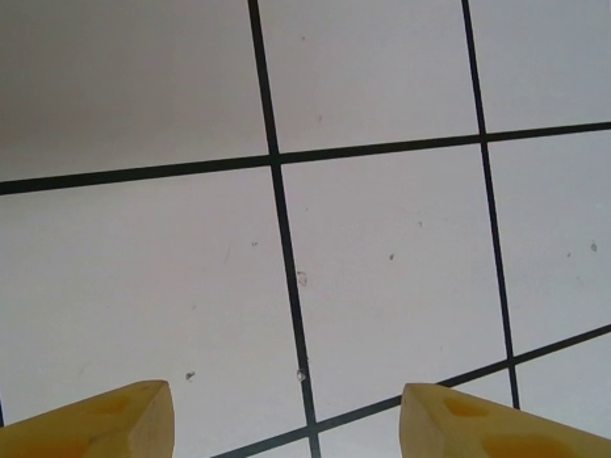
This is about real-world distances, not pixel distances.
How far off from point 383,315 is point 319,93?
0.09 m

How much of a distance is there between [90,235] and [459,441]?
127 mm

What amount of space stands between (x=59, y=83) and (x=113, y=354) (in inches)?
3.40

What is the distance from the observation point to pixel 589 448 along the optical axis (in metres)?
0.07

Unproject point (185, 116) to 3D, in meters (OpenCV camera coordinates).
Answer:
(-0.040, -0.038, 0.172)

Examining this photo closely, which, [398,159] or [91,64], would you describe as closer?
[91,64]

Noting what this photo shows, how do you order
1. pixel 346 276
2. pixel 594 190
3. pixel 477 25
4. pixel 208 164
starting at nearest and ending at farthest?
pixel 208 164 < pixel 346 276 < pixel 477 25 < pixel 594 190

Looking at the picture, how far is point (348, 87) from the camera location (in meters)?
0.20

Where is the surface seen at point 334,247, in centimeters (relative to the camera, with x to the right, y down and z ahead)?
(1.1, 0.7, 19.7)

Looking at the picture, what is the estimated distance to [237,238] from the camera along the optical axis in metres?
0.18

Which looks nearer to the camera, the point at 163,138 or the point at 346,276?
the point at 163,138

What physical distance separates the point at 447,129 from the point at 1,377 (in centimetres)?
18.6

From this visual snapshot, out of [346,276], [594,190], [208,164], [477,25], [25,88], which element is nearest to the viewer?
[25,88]

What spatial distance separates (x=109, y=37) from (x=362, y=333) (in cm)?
13.8

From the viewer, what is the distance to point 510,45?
23.7 centimetres

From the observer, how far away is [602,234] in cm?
26.3

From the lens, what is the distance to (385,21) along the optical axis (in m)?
0.21

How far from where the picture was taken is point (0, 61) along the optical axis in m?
0.15

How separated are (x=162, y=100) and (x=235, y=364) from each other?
93 millimetres

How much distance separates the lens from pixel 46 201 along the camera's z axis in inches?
6.04

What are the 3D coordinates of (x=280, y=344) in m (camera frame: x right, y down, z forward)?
(-0.009, 0.041, 0.187)

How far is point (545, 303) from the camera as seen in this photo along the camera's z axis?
0.24 metres

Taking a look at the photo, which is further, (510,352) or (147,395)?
(510,352)
